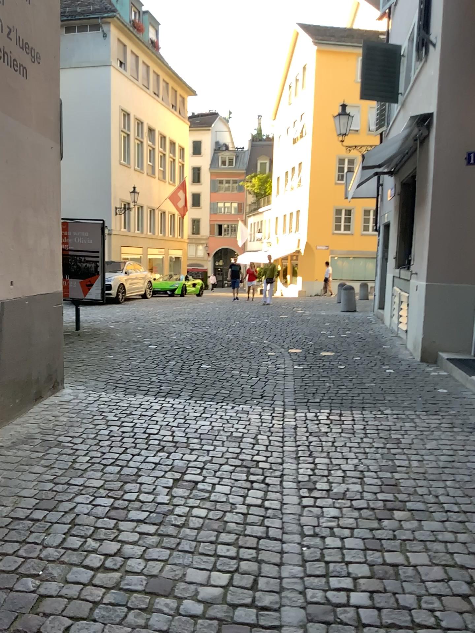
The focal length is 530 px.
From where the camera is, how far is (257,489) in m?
3.01

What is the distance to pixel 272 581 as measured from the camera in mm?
2162

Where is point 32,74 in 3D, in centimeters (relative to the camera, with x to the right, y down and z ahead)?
(-155, -179, 400)

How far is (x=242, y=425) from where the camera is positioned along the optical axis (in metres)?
4.14

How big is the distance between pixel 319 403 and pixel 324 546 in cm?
239

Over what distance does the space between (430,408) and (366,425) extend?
84 cm

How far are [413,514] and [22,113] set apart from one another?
146 inches

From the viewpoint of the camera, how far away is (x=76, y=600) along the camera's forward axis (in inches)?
77.0

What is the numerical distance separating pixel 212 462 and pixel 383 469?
1.07 m

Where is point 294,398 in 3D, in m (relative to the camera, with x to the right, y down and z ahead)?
(0.54, 0.83, 4.95)

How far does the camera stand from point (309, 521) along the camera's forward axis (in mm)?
2660

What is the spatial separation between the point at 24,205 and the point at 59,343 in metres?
1.37

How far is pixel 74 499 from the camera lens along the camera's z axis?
8.96 feet

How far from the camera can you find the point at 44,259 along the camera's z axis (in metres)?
4.23

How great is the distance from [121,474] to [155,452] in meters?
0.41

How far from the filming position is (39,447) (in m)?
3.41

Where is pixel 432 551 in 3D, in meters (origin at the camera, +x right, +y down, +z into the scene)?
(0.89, 1.09, 2.37)

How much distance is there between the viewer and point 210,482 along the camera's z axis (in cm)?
306
